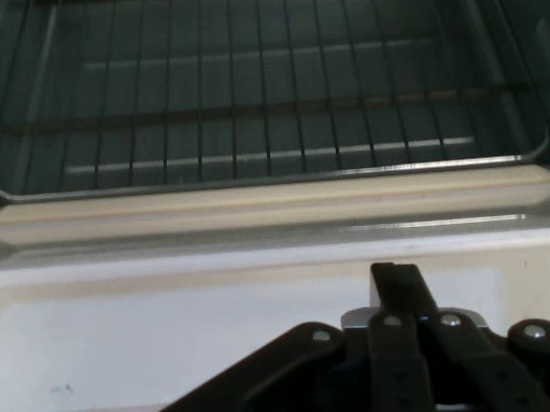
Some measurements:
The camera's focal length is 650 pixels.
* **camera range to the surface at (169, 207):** 424 millimetres
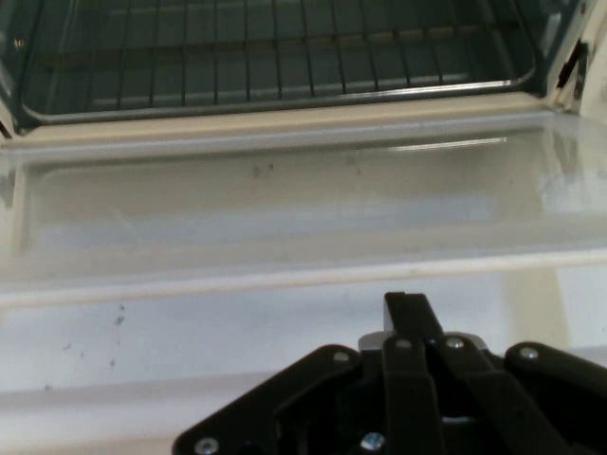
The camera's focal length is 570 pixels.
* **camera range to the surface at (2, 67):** 383 millimetres
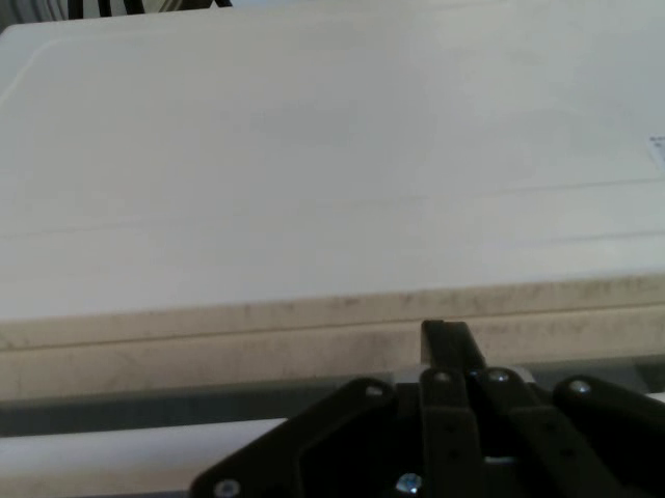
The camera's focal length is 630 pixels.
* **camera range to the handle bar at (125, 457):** 217 millimetres
